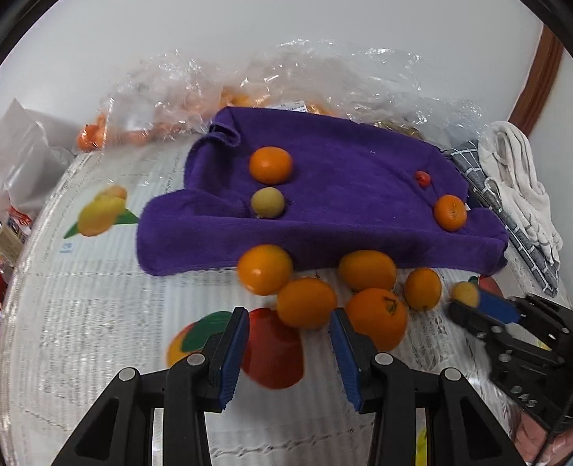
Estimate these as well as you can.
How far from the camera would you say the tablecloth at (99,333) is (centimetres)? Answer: Roughly 11.2 centimetres.
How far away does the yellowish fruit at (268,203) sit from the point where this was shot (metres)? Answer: Somewhere near 0.182 metres.
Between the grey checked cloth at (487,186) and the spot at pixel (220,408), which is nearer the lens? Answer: Pretty sure it's the spot at pixel (220,408).
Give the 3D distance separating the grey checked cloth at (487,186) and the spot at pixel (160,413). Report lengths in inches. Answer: Somewhere around 19.4 inches.
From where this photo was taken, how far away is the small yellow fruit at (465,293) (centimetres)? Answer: Its depth is about 14.5 centimetres.
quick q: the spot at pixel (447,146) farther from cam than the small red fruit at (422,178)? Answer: Yep.
